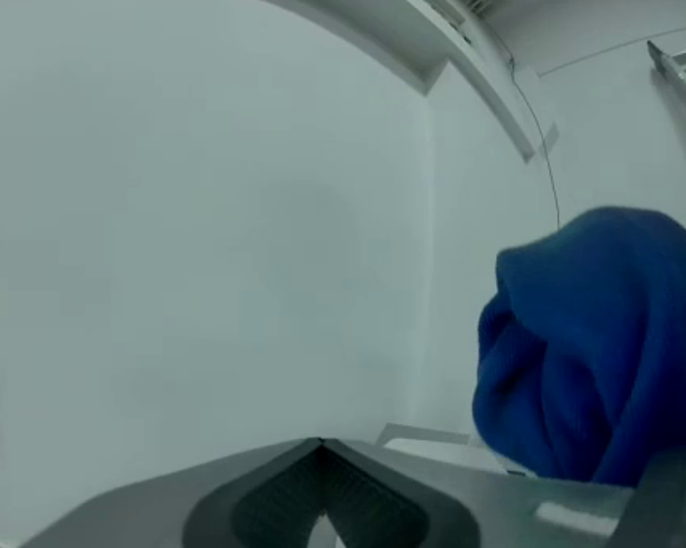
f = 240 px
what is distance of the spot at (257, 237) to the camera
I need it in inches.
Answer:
14.1 inches
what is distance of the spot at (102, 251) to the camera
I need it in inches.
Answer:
8.9 inches
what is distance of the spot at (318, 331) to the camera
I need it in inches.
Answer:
15.5 inches
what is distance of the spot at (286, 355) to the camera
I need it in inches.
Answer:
13.9 inches
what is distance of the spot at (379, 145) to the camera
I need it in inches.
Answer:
22.1 inches
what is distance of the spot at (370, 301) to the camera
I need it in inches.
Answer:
18.5 inches
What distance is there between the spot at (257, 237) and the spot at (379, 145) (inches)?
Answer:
15.3 inches
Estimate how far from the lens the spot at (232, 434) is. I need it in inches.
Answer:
11.0 inches
